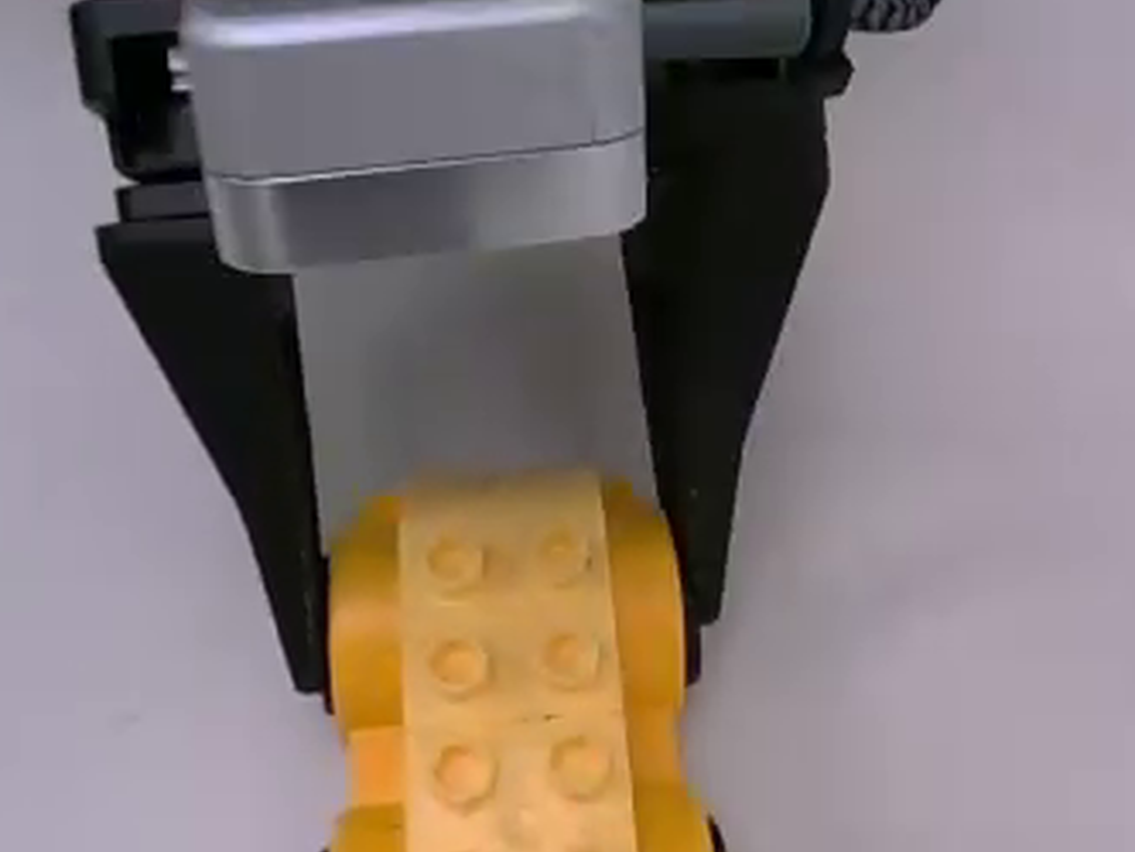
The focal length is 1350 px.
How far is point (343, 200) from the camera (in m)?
0.12
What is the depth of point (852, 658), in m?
0.24
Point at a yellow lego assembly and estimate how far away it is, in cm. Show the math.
Position in the image: (507, 614)
Endpoints: (353, 786), (685, 786)
Size in the image = 685 - 353 = 332 px
Actual size ~ 5.0 cm
Depth = focal length * actual size / size in the image = 1350 * 5.0 / 332 = 20.3 cm
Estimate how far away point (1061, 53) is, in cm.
30.6
